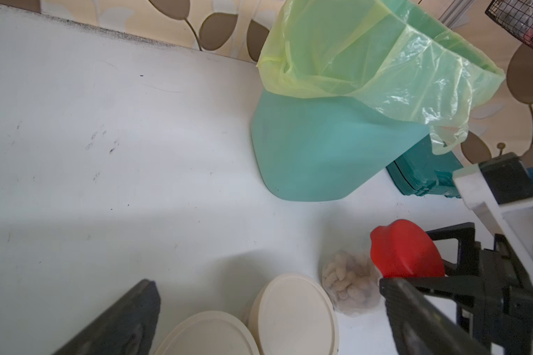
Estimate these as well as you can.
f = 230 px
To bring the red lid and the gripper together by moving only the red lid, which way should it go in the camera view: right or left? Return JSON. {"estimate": "left"}
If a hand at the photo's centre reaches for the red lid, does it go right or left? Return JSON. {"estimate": "right"}
